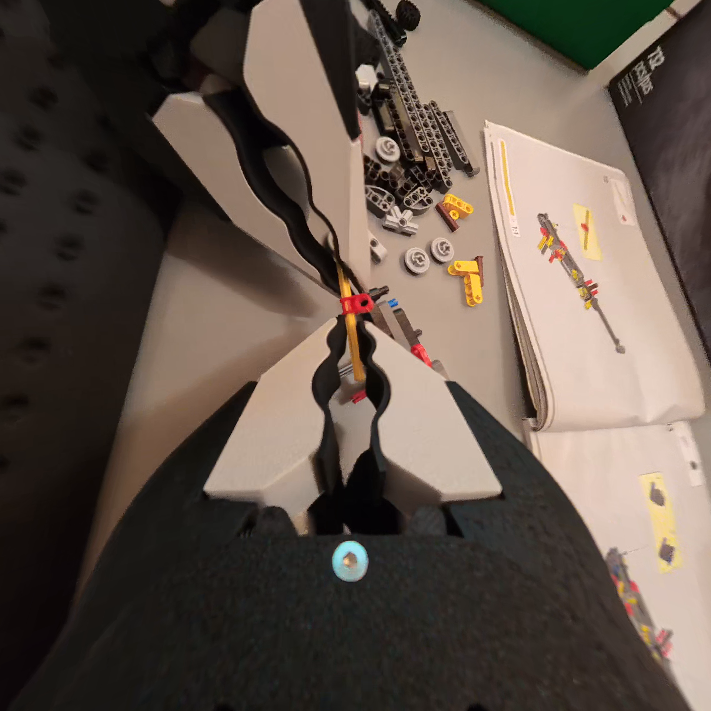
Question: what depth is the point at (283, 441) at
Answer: I'd say 8 cm.

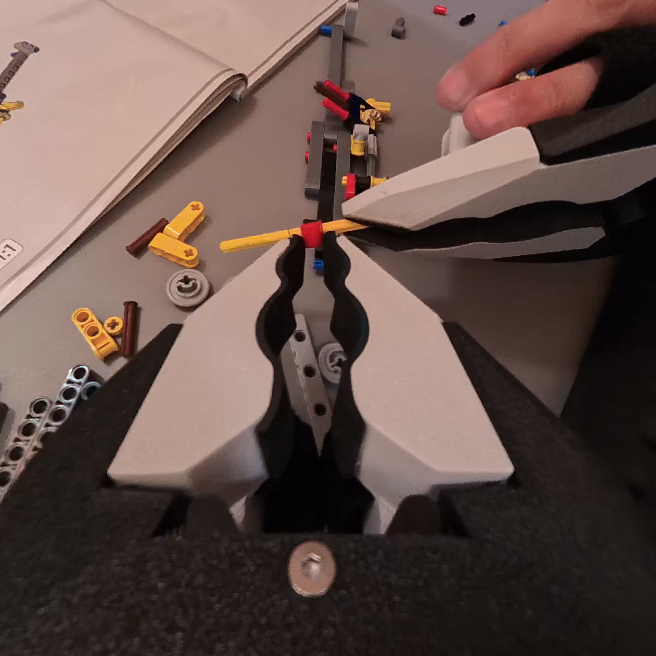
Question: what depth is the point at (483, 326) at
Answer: I'd say 20 cm.

